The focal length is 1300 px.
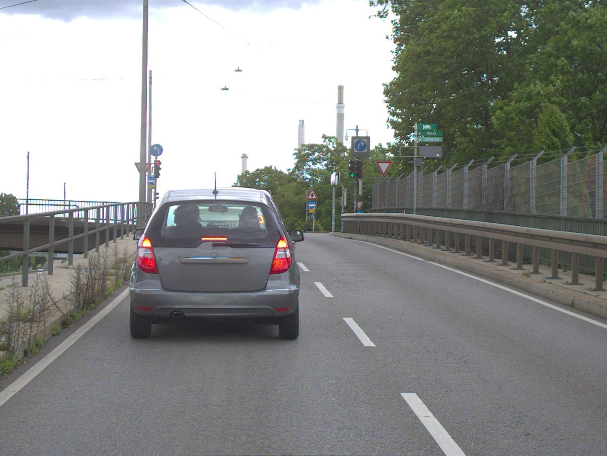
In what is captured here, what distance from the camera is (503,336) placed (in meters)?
14.6

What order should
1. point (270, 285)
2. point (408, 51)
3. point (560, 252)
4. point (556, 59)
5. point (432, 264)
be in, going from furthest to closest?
point (408, 51), point (556, 59), point (432, 264), point (560, 252), point (270, 285)

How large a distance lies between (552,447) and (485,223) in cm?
2027

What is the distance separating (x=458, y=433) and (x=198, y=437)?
5.65 ft

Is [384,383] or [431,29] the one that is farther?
[431,29]

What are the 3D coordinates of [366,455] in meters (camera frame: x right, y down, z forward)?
(0.38, 1.37, 7.89)

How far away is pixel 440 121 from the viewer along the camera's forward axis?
47.8m

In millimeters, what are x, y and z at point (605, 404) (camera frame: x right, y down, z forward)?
(2301, 1336, 9967)

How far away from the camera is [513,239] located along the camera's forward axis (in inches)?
1000

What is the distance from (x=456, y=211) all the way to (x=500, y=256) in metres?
9.62

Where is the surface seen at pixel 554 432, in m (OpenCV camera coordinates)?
(1.69, 1.36, 8.79)

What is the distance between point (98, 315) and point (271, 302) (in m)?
3.83

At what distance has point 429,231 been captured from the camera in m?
40.8

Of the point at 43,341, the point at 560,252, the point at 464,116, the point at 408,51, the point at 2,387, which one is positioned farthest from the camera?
the point at 408,51

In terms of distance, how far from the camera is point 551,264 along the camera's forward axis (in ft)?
75.5

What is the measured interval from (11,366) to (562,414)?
14.5ft

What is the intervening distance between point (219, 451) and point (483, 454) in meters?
1.61

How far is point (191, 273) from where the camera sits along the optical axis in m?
13.0

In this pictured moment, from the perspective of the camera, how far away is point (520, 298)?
1997 cm

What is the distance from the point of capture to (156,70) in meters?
58.0

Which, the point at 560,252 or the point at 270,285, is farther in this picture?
the point at 560,252

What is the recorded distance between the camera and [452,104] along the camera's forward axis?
45.7 m

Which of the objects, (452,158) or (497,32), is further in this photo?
(452,158)
